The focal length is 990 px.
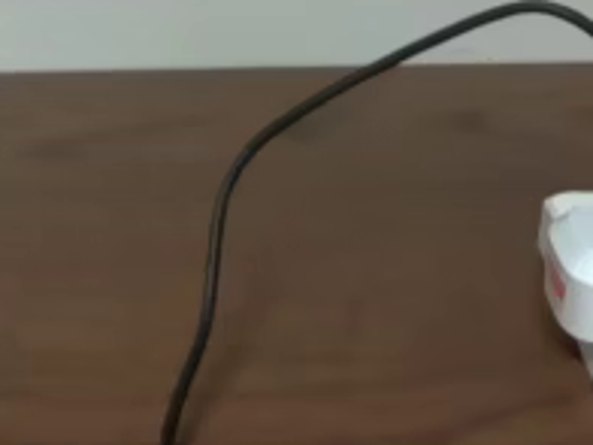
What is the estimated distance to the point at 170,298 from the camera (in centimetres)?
41.4

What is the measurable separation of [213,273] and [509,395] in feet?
0.44

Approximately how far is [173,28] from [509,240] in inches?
10.26

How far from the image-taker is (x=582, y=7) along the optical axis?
59.0 centimetres

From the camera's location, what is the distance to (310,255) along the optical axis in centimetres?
43.7

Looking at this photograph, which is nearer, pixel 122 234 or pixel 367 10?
pixel 122 234

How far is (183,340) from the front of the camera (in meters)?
0.39

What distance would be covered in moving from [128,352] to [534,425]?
0.16 metres

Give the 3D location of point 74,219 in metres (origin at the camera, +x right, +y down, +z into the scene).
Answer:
(-0.102, -0.002, 0.469)

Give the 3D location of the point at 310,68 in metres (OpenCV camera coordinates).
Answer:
(0.010, -0.095, 0.609)

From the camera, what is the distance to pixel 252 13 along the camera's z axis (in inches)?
23.30

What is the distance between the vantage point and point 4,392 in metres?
0.37

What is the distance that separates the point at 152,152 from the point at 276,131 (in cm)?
6.5

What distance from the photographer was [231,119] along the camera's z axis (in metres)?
0.55

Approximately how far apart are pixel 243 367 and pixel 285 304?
0.04 m

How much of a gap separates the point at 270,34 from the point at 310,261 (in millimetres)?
211

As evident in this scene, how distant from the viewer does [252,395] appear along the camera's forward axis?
364 mm

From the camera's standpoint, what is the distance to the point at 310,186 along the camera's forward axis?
1.605 feet

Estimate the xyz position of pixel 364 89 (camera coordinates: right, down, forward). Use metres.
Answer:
(0.042, -0.079, 0.581)
